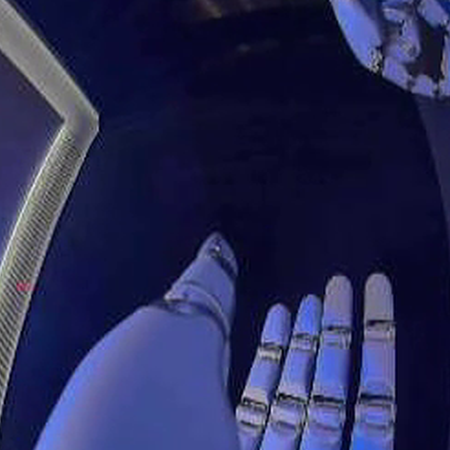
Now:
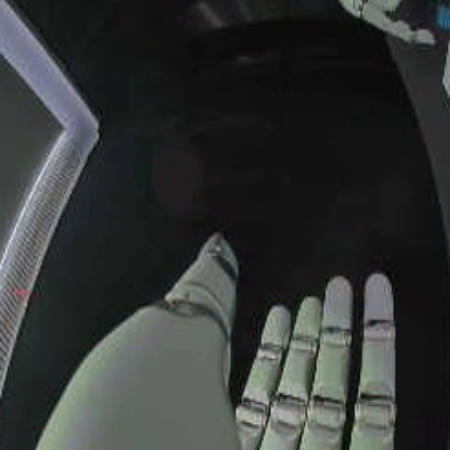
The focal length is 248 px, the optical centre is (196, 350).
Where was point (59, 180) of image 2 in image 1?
[60, 174]
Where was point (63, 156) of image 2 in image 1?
[62, 150]
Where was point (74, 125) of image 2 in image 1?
[74, 118]
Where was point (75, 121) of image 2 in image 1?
[76, 114]
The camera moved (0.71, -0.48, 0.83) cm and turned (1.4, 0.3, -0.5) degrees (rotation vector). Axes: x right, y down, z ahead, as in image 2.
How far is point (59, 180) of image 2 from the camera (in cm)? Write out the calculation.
In image 1: (60, 174)
Lens distortion: too large to triangulate
Estimated depth: about 143.9 cm
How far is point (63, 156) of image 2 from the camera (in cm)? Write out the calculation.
In image 1: (62, 150)
Lens distortion: too large to triangulate
Estimated depth: about 141.4 cm
